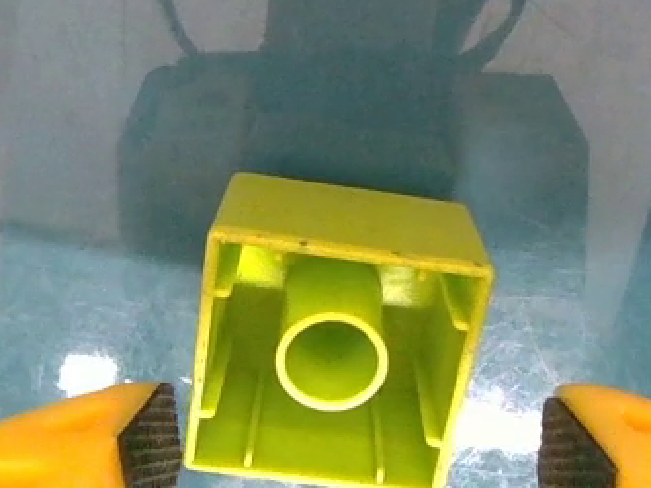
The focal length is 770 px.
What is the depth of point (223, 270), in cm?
8.9
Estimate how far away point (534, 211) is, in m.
0.106
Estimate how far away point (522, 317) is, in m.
0.111
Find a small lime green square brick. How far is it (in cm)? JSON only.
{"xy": [343, 293], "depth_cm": 9.2}
